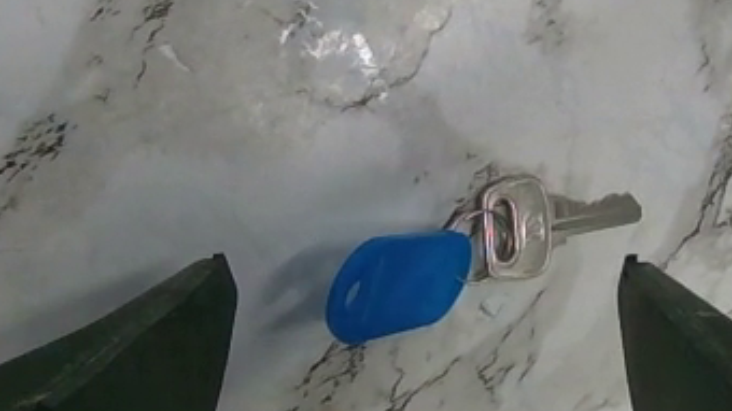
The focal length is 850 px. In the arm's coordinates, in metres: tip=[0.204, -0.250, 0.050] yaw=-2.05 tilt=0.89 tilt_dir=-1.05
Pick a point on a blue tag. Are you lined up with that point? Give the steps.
Blue tag: pixel (399, 285)
Going straight down, the gripper lands at: (377, 263)
Error right in the picture ≈ 0.006 m
Error up in the picture ≈ -0.006 m
Picture right, in the arm's axes = (cos(yaw), sin(yaw)) = (cos(-2.05), sin(-2.05)) = (-0.461, -0.887)
Picture up, in the arm's axes = (-sin(yaw), cos(yaw)) = (0.887, -0.461)
Move = error right × picture right + error up × picture up = 0.006 × (-0.461, -0.887) + (-0.006) × (0.887, -0.461) = (-0.008, -0.003) m
Target = tip + move = (0.204, -0.250) + (-0.008, -0.003) = (0.196, -0.253) m
Distance to move = √((-0.008)² + (-0.003)²) = 0.009 m
Lined up (within 0.02 m)? 0.009 < 0.02, so yes
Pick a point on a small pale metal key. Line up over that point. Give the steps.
Small pale metal key: pixel (528, 220)
Going straight down, the gripper lands at: (377, 263)
Error right in the picture ≈ 0.050 m
Error up in the picture ≈ -0.001 m
Picture right, in the arm's axes = (cos(yaw), sin(yaw)) = (cos(-2.05), sin(-2.05)) = (-0.461, -0.887)
Picture up, in the arm's axes = (-sin(yaw), cos(yaw)) = (0.887, -0.461)
Move = error right × picture right + error up × picture up = 0.050 × (-0.461, -0.887) + (-0.001) × (0.887, -0.461) = (-0.024, -0.044) m
Target = tip + move = (0.204, -0.250) + (-0.024, -0.044) = (0.180, -0.294) m
Distance to move = √((-0.024)² + (-0.044)²) = 0.050 m
Lined up already (within 0.02 m)? 0.050 ≥ 0.02, so no
